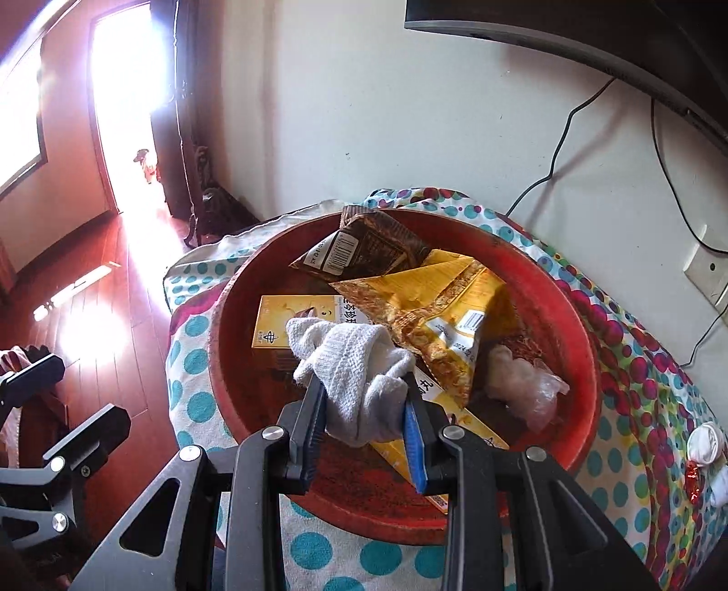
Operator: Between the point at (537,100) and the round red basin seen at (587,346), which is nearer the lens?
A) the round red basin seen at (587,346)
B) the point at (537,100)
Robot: A
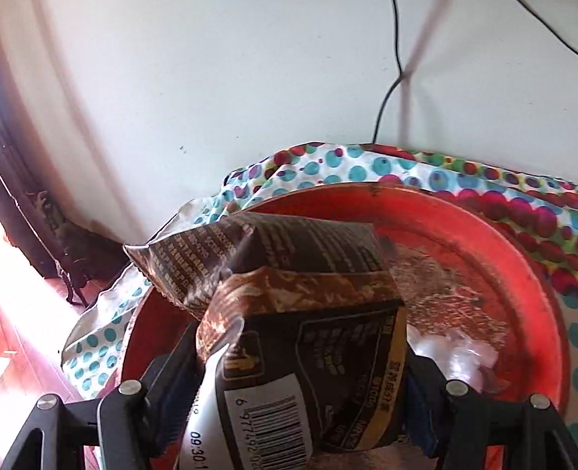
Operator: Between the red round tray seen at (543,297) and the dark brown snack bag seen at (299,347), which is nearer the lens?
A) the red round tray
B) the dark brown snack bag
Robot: B
